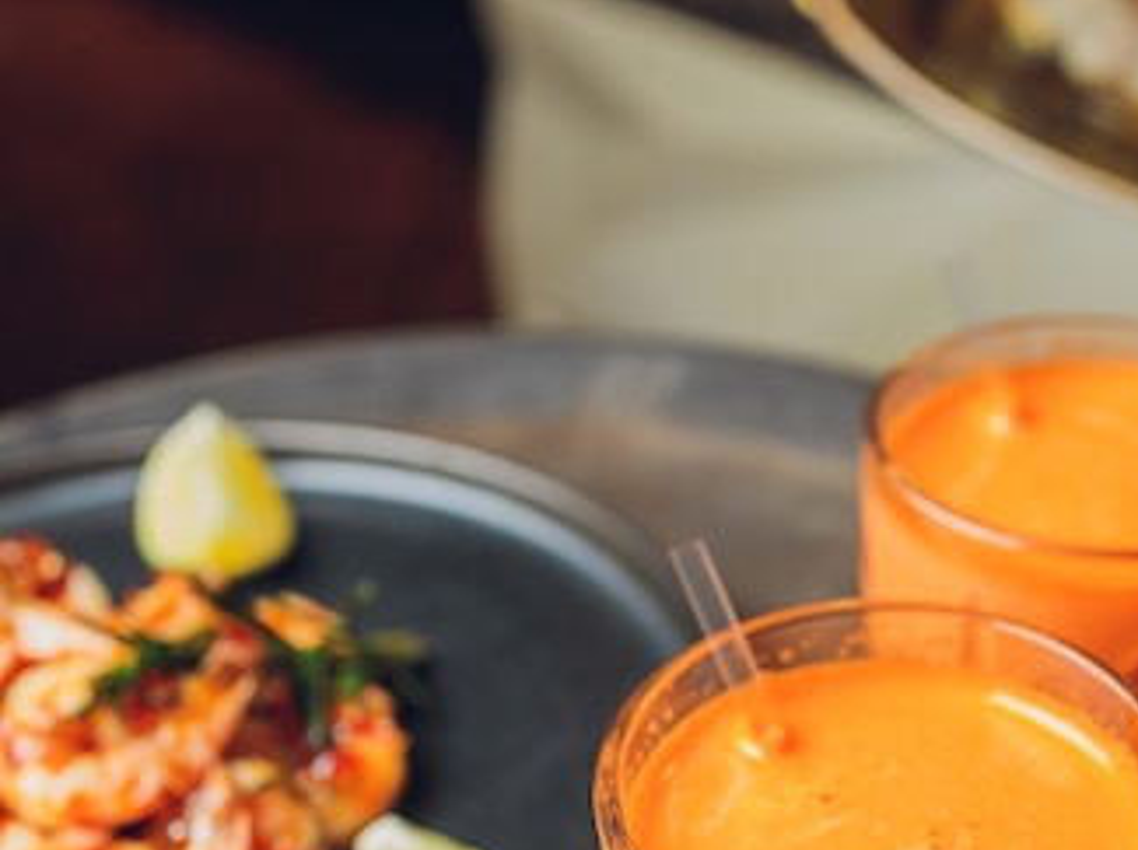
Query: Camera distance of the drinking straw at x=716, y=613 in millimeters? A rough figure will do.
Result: About 495 millimeters.
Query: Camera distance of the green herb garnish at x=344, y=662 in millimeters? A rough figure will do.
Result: About 581 millimeters.
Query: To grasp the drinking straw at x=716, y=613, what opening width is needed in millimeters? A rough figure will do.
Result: About 6 millimeters.
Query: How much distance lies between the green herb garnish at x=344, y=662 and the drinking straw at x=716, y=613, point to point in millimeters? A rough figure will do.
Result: About 108 millimeters.
